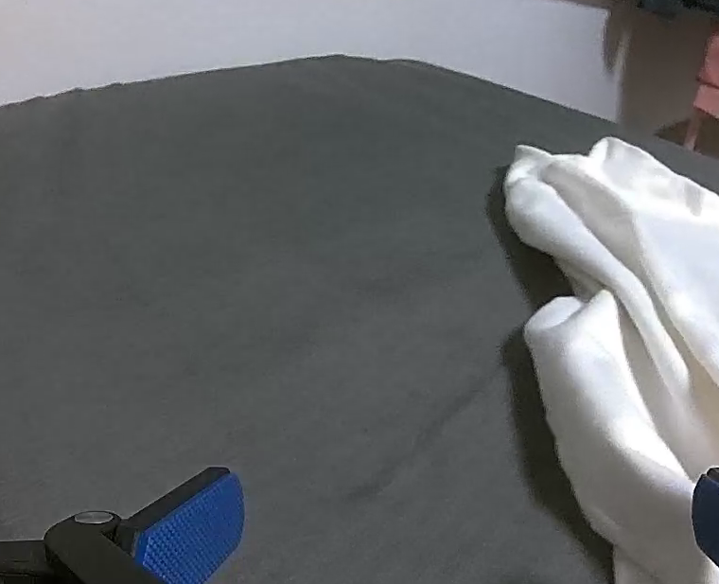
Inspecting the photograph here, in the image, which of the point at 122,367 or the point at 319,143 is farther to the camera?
the point at 319,143

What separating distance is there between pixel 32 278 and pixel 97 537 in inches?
6.92

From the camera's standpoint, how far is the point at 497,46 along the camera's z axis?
1.015 meters

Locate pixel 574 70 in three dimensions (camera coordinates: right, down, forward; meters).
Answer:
(0.412, -0.437, 1.302)

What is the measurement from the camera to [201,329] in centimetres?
23.3

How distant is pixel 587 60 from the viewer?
132.6cm

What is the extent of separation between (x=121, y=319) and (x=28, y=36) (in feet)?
1.062

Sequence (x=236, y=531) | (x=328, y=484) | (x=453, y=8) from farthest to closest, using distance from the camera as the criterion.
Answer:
(x=453, y=8), (x=328, y=484), (x=236, y=531)

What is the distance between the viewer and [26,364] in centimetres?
20.0

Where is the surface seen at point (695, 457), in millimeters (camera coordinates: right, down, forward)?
(105, 53, 203)

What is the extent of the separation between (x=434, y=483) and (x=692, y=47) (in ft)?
5.025

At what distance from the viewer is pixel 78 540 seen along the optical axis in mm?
92

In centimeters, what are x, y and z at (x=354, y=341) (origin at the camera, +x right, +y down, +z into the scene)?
(-0.2, 1.7, 24.2)

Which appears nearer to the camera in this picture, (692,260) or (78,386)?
(78,386)

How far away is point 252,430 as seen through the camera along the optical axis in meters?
0.194

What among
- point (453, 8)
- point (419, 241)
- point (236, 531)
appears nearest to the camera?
point (236, 531)

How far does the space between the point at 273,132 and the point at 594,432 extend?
0.299m

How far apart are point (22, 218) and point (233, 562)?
19.9cm

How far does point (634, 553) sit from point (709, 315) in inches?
6.48

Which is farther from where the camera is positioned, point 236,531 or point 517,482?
point 517,482

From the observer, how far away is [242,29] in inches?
24.02

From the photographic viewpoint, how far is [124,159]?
1.177ft

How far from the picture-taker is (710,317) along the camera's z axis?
0.958ft
